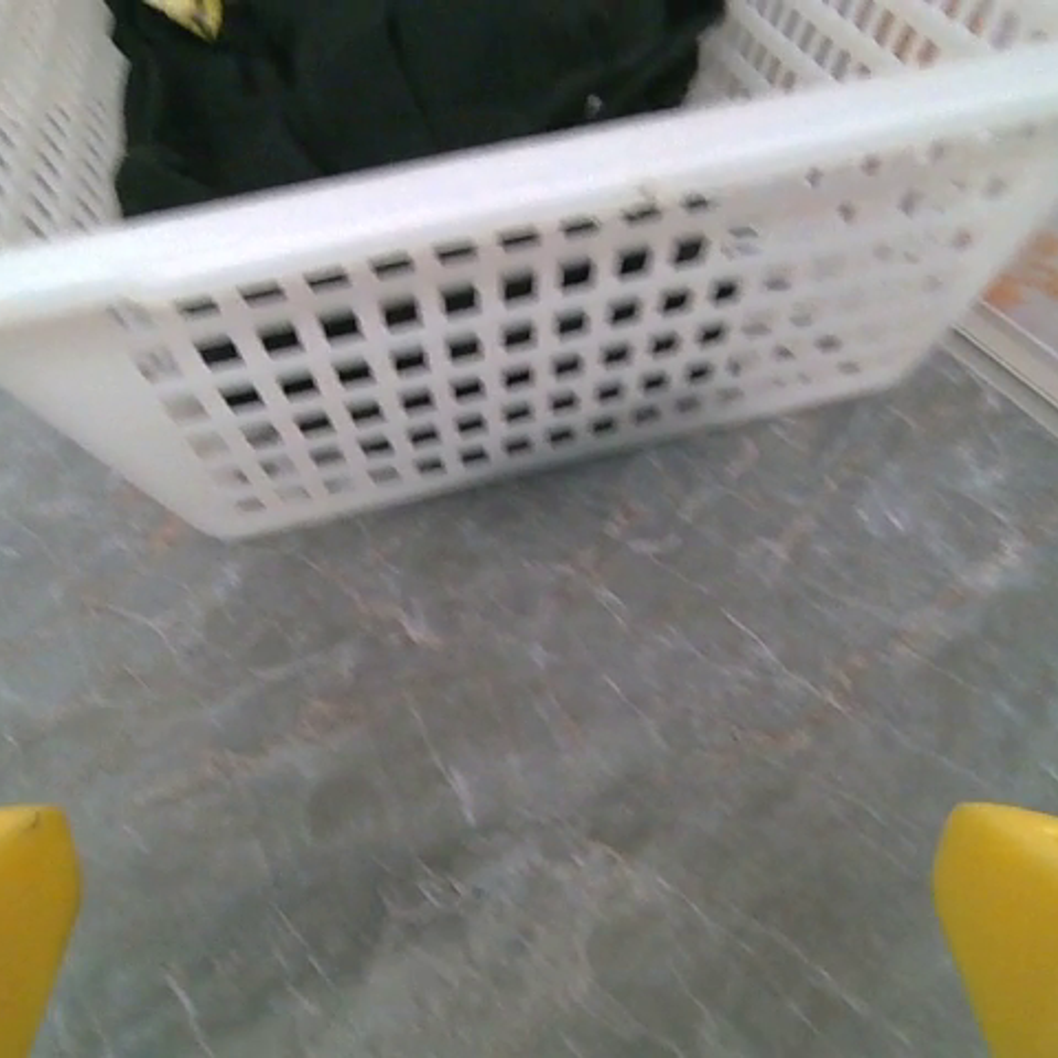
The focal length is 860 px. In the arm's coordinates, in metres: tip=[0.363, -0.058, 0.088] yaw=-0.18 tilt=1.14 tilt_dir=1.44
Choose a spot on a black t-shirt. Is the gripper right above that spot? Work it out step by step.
Black t-shirt: pixel (408, 76)
Going straight down, the gripper lands at: (555, 990)
Gap right in the picture ≈ -0.025 m
Gap up in the picture ≈ 0.207 m
Picture right, in the arm's axes = (cos(yaw), sin(yaw)) = (cos(-0.18), sin(-0.18)) = (0.984, -0.179)
Picture up, in the arm's axes = (-sin(yaw), cos(yaw)) = (0.179, 0.984)
Move = gap right × picture right + gap up × picture up = -0.025 × (0.984, -0.179) + 0.207 × (0.179, 0.984) = (0.012, 0.208) m
Target = tip + move = (0.363, -0.058) + (0.012, 0.208) = (0.375, 0.150) m
Length of the move = √(0.012² + 0.208²) = 0.208 m
Lined up (within 0.02 m)? 0.208 ≥ 0.02, so no
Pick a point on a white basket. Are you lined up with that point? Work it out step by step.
White basket: pixel (516, 331)
Going straight down, the gripper lands at: (555, 990)
Gap right in the picture ≈ 0.002 m
Gap up in the picture ≈ 0.100 m
Picture right, in the arm's axes = (cos(yaw), sin(yaw)) = (cos(-0.18), sin(-0.18)) = (0.984, -0.179)
Picture up, in the arm's axes = (-sin(yaw), cos(yaw)) = (0.179, 0.984)
Move = gap right × picture right + gap up × picture up = 0.002 × (0.984, -0.179) + 0.100 × (0.179, 0.984) = (0.020, 0.098) m
Target = tip + move = (0.363, -0.058) + (0.020, 0.098) = (0.383, 0.040) m
Length of the move = √(0.020² + 0.098²) = 0.100 m
Lined up (within 0.02 m)? 0.100 ≥ 0.02, so no
